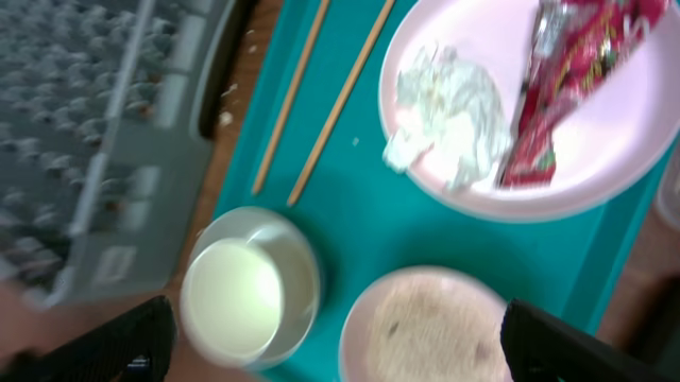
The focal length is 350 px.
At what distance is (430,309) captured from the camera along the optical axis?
9.79 inches

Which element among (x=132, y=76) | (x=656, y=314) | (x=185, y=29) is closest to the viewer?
(x=656, y=314)

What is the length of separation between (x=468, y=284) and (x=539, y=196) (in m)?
0.079

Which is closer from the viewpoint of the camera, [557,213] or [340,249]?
[557,213]

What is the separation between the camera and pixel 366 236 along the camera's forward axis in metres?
0.284

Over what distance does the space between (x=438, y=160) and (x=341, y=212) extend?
9.0 cm

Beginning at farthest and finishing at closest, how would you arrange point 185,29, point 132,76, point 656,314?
point 185,29, point 132,76, point 656,314

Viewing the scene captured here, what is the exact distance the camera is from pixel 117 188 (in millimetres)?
279

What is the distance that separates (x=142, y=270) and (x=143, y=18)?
22.0 cm

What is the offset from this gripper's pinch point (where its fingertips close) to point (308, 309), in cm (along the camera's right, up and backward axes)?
(-2.0, -5.0, -14.8)

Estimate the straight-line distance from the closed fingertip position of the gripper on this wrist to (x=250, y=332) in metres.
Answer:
0.146

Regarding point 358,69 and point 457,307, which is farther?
point 358,69

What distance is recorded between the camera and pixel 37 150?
43.2 centimetres

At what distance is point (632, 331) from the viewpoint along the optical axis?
0.217 meters

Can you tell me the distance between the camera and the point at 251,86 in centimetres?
33.9

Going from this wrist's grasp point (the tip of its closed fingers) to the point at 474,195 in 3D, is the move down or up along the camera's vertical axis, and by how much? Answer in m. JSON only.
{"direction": "up", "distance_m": 0.030}

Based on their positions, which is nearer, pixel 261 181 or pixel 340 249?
pixel 340 249

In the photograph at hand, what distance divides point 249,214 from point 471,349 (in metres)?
0.192

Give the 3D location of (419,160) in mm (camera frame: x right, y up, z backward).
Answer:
(62, 22, -259)

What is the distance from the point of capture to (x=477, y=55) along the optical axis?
25.4cm

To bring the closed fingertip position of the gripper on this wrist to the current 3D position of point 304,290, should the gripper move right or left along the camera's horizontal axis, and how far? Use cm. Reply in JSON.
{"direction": "left", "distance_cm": 2.2}

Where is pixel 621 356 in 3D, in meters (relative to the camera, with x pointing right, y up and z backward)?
(0.052, -0.031, -0.063)

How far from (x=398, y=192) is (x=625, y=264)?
154 millimetres

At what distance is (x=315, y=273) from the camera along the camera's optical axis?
25.3 centimetres

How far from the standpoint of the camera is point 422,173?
0.254 metres

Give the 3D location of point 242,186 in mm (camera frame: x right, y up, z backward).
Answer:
(-90, 3, -329)

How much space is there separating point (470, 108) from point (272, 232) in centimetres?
17.5
